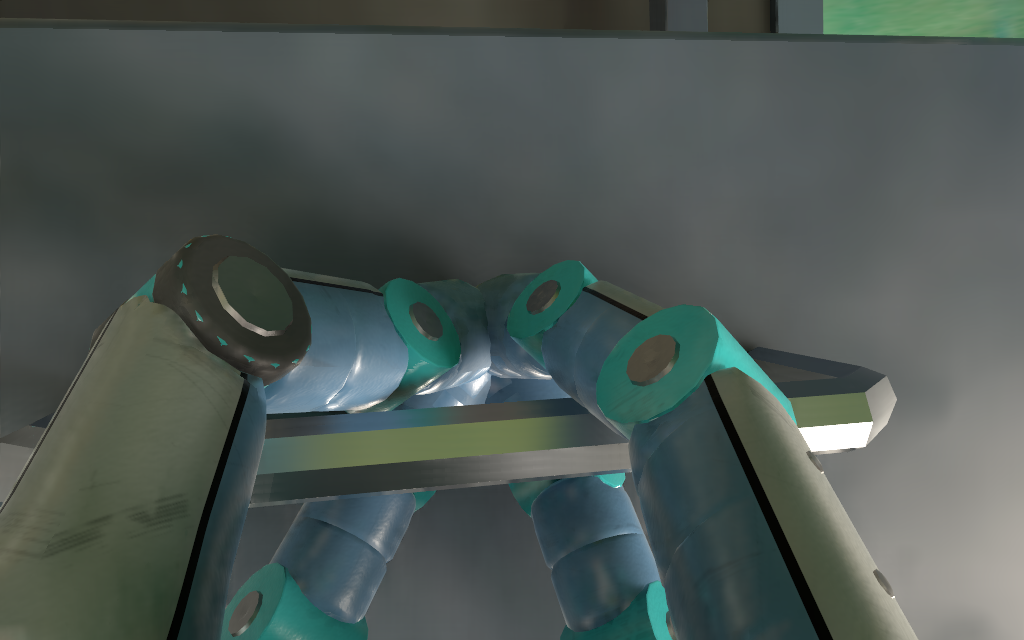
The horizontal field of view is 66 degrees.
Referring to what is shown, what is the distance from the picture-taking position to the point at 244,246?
0.077 m

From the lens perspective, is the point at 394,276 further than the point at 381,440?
Yes

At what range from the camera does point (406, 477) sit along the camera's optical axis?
0.090 meters

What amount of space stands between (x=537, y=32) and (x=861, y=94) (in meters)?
0.061

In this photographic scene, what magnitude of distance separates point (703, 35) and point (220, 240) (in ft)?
0.323

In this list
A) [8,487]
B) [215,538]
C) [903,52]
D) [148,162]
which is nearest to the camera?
[215,538]

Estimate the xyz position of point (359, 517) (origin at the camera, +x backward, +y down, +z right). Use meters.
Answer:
(-0.109, 0.027, -0.021)

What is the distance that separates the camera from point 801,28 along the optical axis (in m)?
0.794

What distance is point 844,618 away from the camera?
50mm

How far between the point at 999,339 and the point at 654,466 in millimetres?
119

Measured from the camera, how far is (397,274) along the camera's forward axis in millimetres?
130

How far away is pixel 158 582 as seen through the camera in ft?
0.162

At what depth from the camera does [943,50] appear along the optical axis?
147mm

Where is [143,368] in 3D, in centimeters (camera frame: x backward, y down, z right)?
(-6.1, 0.4, -2.9)

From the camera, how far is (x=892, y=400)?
0.368ft

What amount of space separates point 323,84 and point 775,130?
0.079 meters

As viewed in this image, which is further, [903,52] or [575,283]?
[903,52]

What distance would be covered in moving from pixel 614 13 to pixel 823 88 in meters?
0.677

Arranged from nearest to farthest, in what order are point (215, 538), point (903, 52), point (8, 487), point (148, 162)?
point (215, 538), point (8, 487), point (148, 162), point (903, 52)

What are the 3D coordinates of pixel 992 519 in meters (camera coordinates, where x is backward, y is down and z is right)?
(-0.156, 0.039, 0.095)

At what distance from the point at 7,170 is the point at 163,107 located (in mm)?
24

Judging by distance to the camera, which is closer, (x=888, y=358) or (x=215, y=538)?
(x=215, y=538)

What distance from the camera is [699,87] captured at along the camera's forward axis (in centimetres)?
13.8
